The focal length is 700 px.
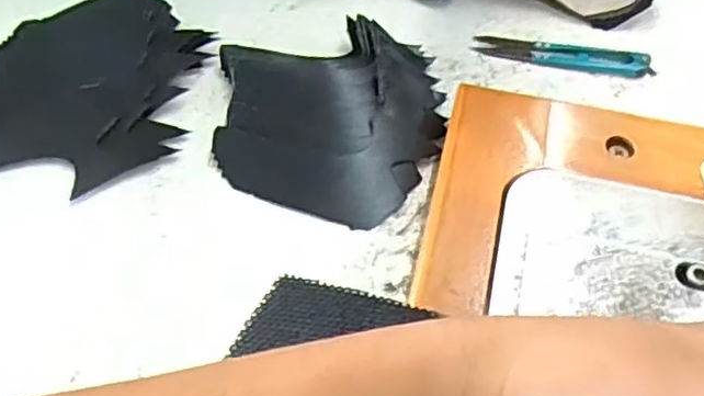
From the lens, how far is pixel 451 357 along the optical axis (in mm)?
159

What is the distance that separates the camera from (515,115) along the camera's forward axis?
0.34m

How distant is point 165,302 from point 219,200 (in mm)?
59

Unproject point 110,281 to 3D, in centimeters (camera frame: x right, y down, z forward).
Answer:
(-10.5, 3.6, 30.5)

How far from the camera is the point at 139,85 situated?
37.2 cm

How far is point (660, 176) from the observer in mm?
328

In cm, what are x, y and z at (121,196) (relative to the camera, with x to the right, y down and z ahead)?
(-11.0, -0.1, 33.3)

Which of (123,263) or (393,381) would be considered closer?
(393,381)

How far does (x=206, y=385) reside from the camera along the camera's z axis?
15.2 cm

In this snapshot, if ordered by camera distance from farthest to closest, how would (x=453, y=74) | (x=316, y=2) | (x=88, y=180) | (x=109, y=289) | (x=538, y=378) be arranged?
(x=316, y=2)
(x=453, y=74)
(x=88, y=180)
(x=109, y=289)
(x=538, y=378)

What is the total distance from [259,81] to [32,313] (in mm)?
160

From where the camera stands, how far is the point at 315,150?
353 millimetres

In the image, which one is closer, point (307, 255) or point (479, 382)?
point (479, 382)

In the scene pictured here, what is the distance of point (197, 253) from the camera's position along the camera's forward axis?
1.035 ft

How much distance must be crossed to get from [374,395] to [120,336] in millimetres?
166

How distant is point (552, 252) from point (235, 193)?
0.15 metres

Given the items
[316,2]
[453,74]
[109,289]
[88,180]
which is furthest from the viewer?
[316,2]

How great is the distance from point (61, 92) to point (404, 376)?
0.28m

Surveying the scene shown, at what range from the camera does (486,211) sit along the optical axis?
0.31 meters

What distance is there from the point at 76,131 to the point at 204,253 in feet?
0.33

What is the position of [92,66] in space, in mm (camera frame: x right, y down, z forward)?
(-139, -71, 375)

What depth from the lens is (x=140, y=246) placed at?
31.6cm

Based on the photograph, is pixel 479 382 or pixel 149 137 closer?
pixel 479 382
